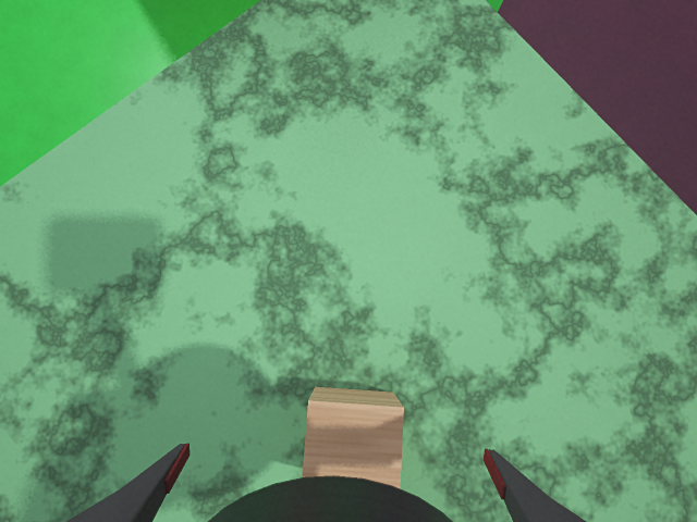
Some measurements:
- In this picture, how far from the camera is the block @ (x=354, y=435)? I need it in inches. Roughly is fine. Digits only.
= 8
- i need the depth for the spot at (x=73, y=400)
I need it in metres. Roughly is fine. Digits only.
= 0.24
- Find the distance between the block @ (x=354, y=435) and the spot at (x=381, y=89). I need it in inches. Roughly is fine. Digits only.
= 8
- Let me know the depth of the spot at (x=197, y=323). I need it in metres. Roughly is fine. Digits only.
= 0.25
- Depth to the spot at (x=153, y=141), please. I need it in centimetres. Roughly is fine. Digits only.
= 26
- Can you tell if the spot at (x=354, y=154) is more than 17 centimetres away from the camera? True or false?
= True.
